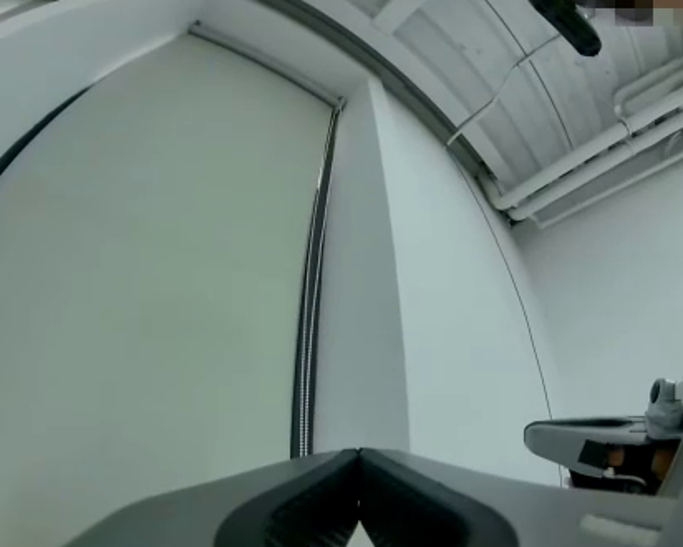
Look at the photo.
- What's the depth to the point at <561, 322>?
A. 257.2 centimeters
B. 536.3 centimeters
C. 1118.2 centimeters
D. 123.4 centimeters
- D
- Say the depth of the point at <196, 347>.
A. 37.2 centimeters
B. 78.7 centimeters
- A
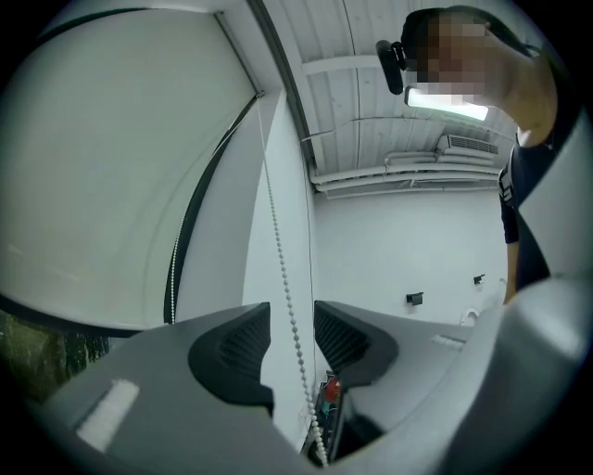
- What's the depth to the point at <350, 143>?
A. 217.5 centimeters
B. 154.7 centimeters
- B
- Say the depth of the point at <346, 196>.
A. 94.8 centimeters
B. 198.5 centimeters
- B
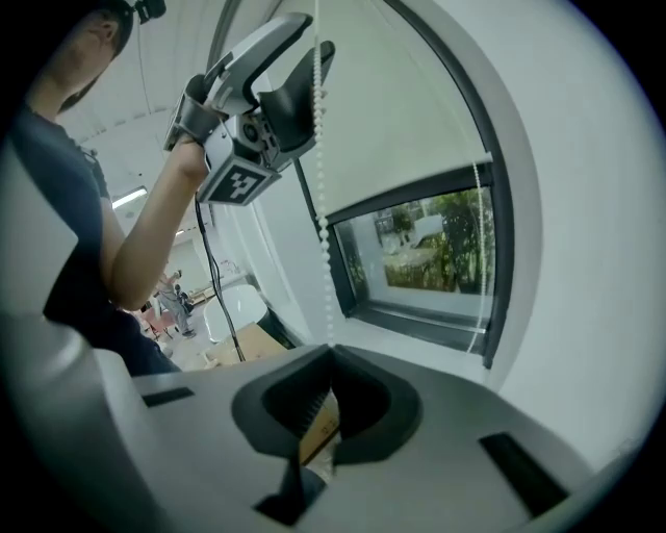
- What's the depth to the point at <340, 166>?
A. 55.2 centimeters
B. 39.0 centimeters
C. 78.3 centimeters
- A
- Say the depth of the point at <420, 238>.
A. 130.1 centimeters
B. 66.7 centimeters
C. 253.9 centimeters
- B
